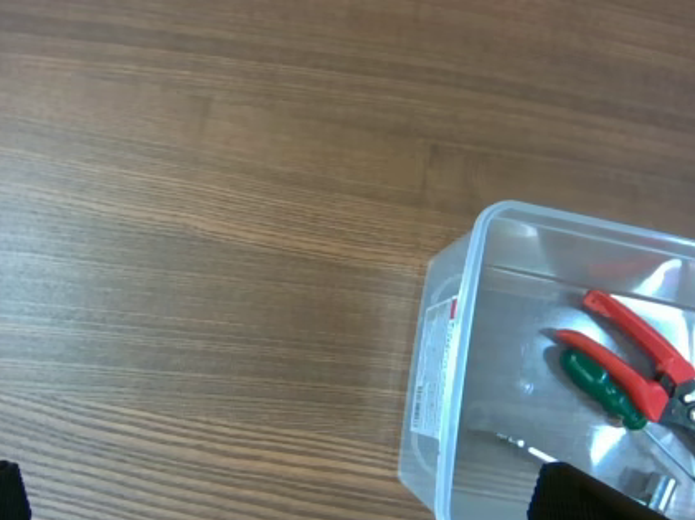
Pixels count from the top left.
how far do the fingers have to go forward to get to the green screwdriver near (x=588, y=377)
about 24.0 centimetres
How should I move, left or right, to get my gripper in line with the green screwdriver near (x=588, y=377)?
right
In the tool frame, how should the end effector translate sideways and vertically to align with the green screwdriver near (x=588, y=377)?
21.3 centimetres right, then 14.0 centimetres down
